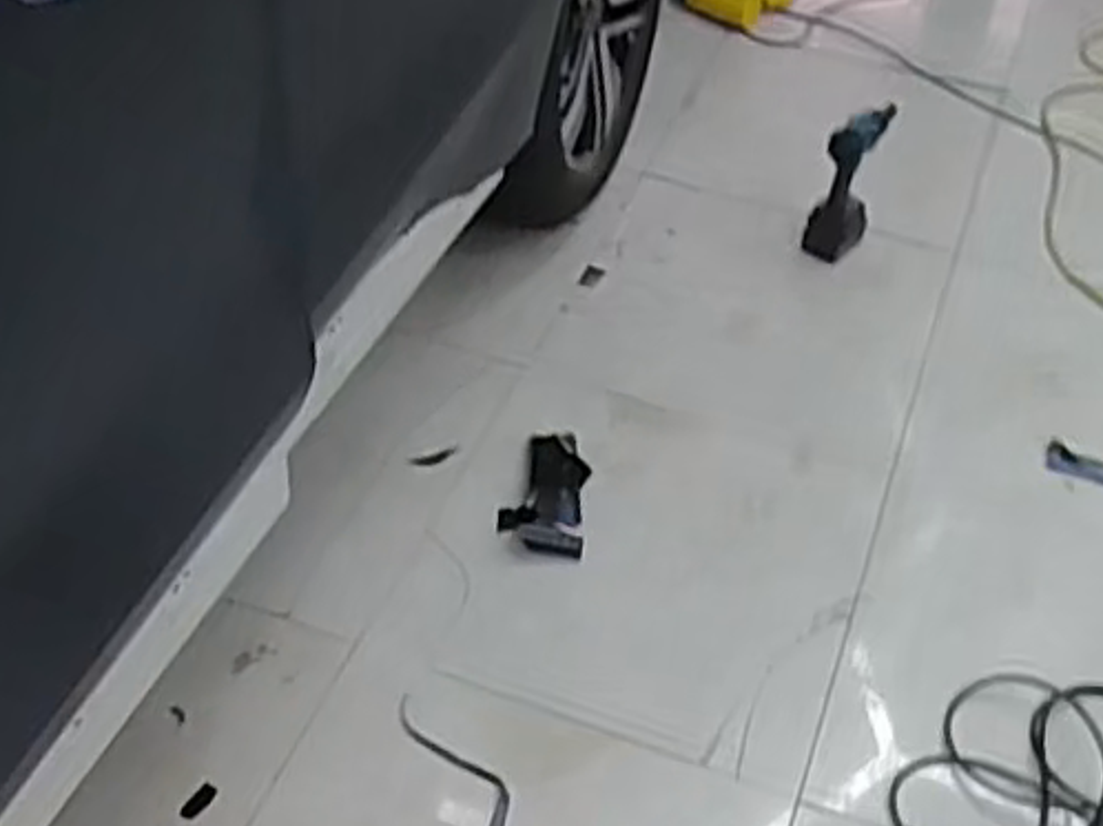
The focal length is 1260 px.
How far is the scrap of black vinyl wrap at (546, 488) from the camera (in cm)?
186.4
